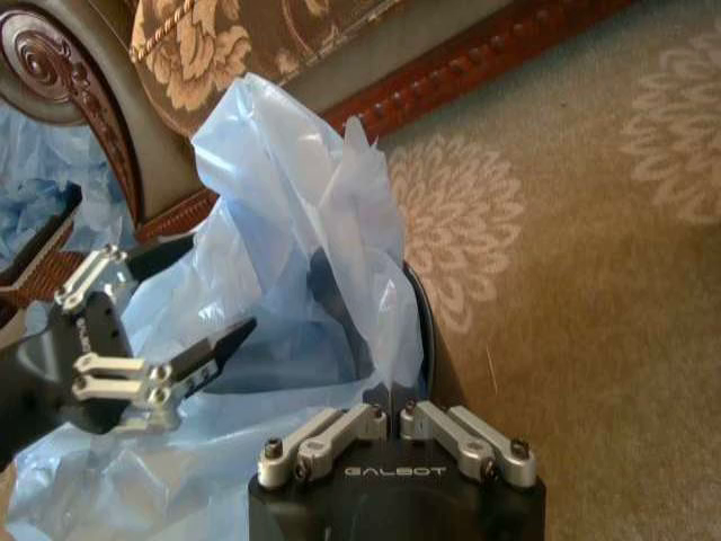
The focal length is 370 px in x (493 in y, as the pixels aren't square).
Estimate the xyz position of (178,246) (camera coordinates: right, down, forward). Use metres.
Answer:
(-0.159, -0.019, 0.312)

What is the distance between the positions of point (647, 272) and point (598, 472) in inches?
8.39

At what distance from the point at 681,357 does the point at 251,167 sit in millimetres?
478

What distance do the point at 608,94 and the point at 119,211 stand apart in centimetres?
123.1

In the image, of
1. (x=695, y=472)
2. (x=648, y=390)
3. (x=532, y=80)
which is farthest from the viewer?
(x=532, y=80)

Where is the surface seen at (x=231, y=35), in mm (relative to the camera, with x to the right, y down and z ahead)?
(-220, -300, 605)

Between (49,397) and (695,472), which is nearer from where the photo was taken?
(49,397)

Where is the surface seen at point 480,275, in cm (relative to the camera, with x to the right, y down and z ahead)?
(18.7, -0.1, 59.0)

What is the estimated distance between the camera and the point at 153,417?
0.23 m

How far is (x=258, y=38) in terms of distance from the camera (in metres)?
0.60

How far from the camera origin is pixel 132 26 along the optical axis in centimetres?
70.0

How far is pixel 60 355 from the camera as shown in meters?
0.24

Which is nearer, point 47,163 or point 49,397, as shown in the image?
point 49,397

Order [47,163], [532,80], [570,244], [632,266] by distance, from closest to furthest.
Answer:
[632,266] < [570,244] < [532,80] < [47,163]

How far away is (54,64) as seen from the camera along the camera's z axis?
701mm

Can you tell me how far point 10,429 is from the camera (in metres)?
0.23

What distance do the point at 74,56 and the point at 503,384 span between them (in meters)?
0.88

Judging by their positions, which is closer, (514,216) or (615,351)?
(615,351)

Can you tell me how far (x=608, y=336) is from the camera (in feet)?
1.49

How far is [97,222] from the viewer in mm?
1061

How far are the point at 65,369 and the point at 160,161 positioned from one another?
2.257 feet

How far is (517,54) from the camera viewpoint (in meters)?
0.67

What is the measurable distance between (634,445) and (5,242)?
1646 millimetres
